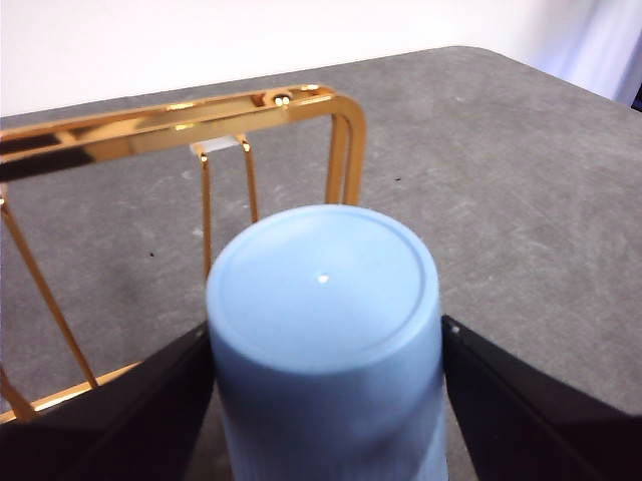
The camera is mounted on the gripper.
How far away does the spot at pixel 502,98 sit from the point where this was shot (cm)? 62.6 cm
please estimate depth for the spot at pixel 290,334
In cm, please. 9.4 cm
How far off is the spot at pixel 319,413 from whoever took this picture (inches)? 3.7 in
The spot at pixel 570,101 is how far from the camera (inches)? 25.0 in
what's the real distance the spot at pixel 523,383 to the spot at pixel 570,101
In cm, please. 65.9 cm
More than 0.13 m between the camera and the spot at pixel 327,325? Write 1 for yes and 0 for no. 0
